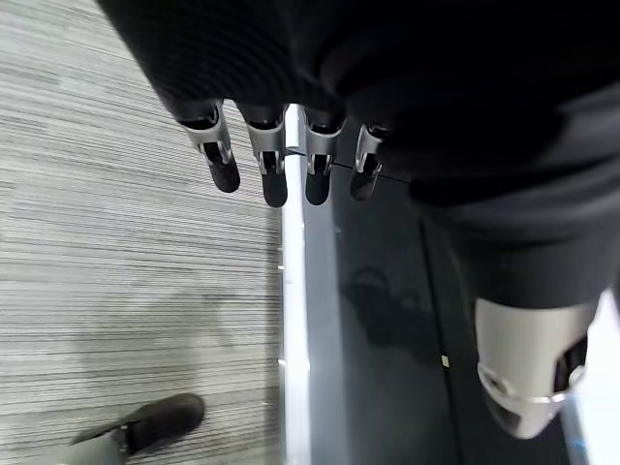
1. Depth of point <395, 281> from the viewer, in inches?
21.4 in
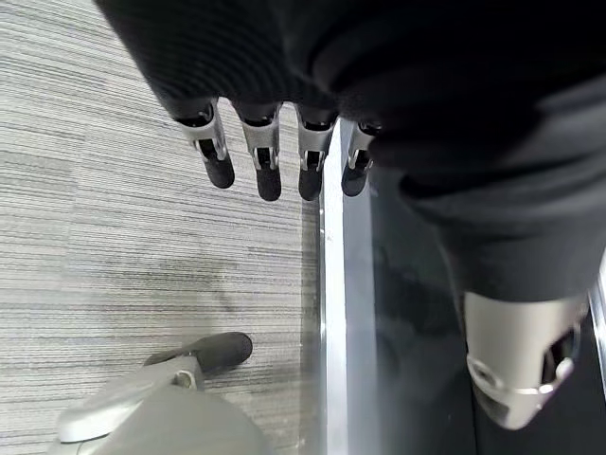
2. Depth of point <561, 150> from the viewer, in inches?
1.9 in
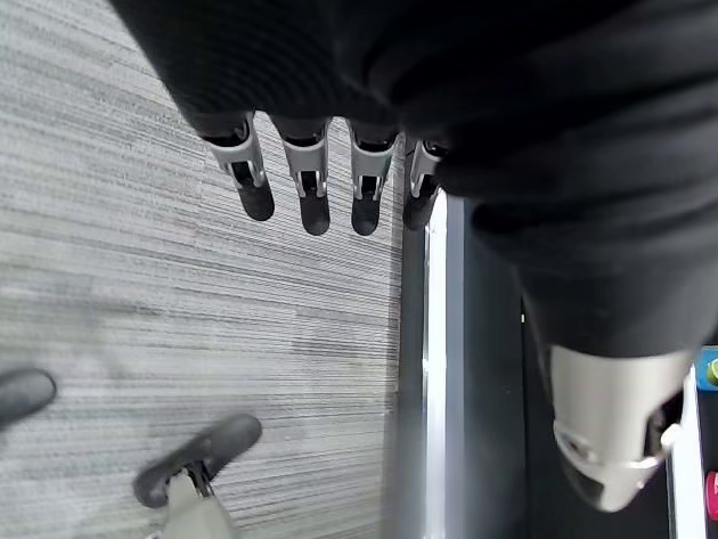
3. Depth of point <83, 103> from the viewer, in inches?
20.0 in
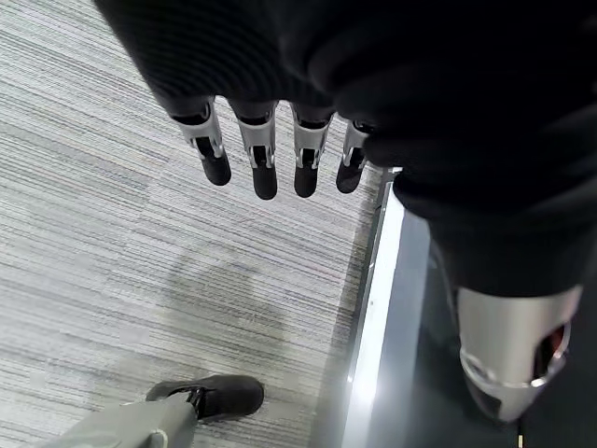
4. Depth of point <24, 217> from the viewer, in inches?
18.1 in
